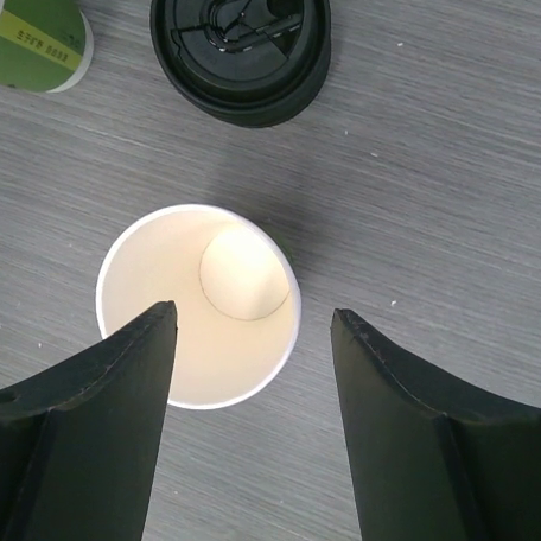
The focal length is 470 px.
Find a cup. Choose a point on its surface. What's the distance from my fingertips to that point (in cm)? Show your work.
Where the fingertips would meet: pixel (251, 319), depth ~ 14.9 cm
Cup: pixel (241, 44), depth ~ 21.8 cm
Ahead = object depth - fingertip depth = 21.8 - 14.9 = 6.9 cm
Right of the fingertips ~ -0.6 cm
Down from the fingertips ~ -12.1 cm
Total distance = sqrt(ahead**2 + right**2 + down**2) = sqrt(6.9**2 + (-0.6)**2 + (-12.1)**2) = 13.9 cm
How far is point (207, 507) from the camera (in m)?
0.327
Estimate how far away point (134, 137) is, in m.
0.304
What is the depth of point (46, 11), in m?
0.242
